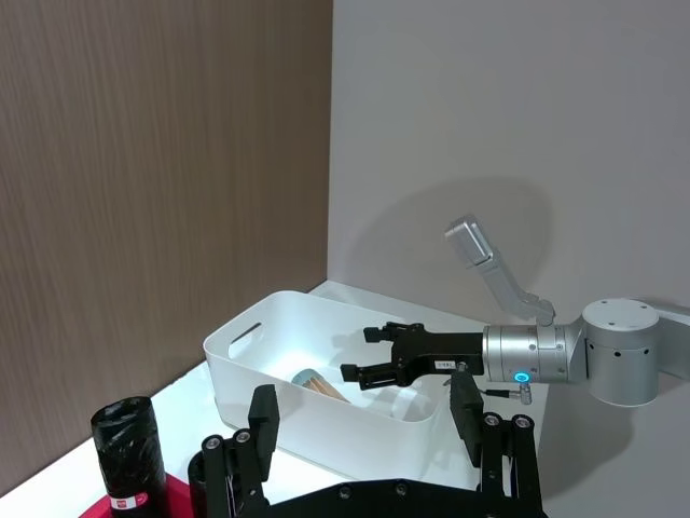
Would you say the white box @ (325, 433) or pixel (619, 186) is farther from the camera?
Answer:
pixel (619, 186)
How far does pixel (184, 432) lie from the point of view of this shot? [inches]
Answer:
21.4 in
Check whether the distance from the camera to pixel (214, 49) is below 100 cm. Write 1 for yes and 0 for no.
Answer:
1
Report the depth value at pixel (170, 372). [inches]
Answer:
24.8 in
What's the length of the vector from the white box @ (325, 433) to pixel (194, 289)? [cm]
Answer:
30.1 cm
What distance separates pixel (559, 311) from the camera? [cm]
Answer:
73.3 cm
